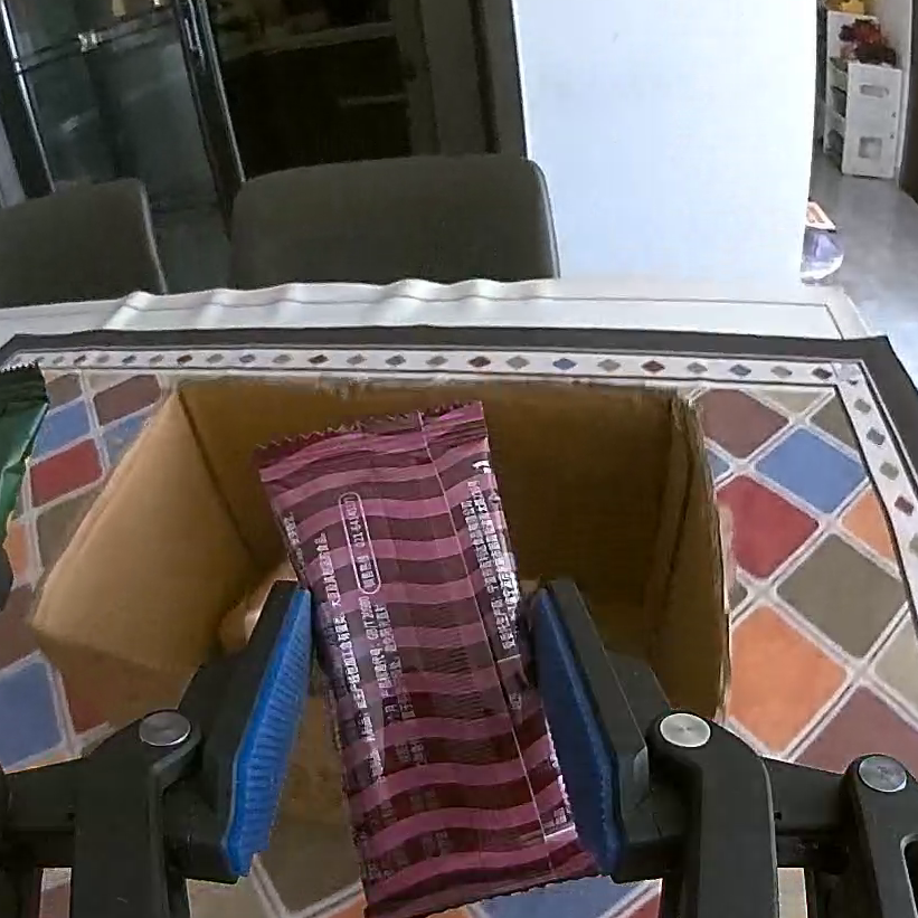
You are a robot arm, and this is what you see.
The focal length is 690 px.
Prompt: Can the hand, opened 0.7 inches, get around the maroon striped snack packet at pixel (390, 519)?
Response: No

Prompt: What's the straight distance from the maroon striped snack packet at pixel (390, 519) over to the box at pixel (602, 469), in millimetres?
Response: About 185 millimetres

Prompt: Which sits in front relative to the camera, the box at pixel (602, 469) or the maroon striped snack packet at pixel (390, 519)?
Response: The maroon striped snack packet

